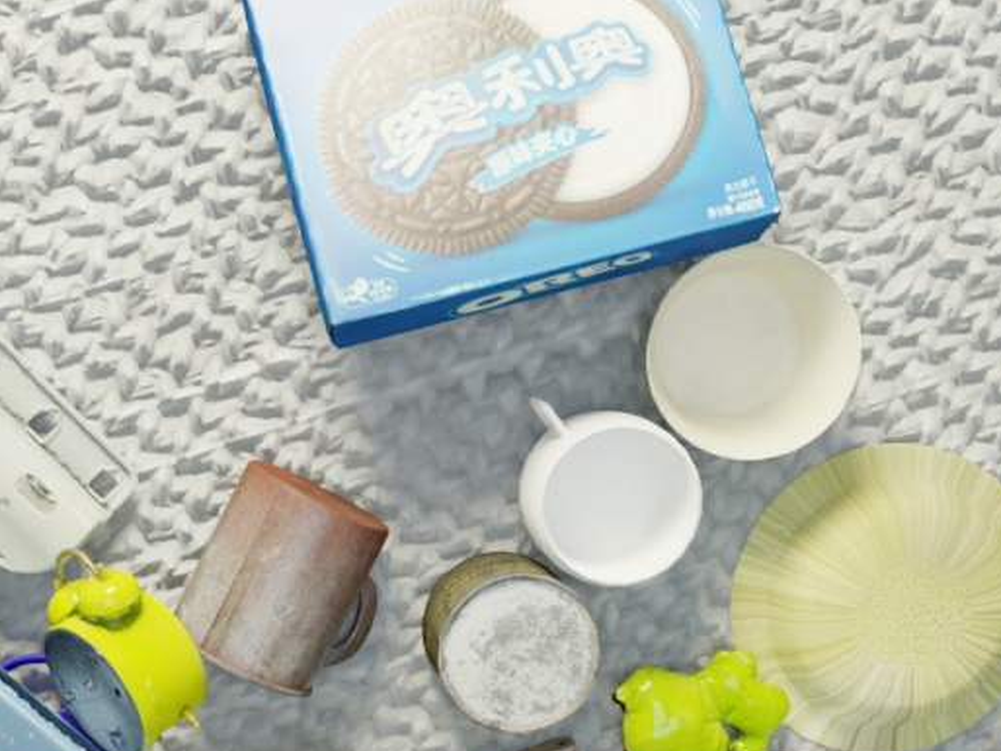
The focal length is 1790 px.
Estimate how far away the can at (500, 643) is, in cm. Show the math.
Opposite edges: (511, 552), (511, 733)
Real size ~ 10.1 cm
Size in the image = 733 - 552 = 181 px
Distance from the camera = focal length * real size / size in the image = 1790 * 10.1 / 181 = 99.9 cm
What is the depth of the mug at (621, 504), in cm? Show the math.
Opposite edges: (609, 411), (609, 586)
Real size ~ 9.7 cm
Size in the image = 586 - 411 = 175 px
Distance from the camera = focal length * real size / size in the image = 1790 * 9.7 / 175 = 99.2 cm
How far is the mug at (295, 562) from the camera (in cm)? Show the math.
Opposite edges: (331, 492), (235, 676)
Real size ~ 11.5 cm
Size in the image = sqrt((331 - 235)**2 + (676 - 492)**2) = 208 px
Distance from the camera = focal length * real size / size in the image = 1790 * 11.5 / 208 = 99.0 cm
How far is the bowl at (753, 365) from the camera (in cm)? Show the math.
Opposite edges: (753, 243), (753, 461)
Real size ~ 12.0 cm
Size in the image = 461 - 243 = 218 px
Distance from the camera = focal length * real size / size in the image = 1790 * 12.0 / 218 = 98.5 cm
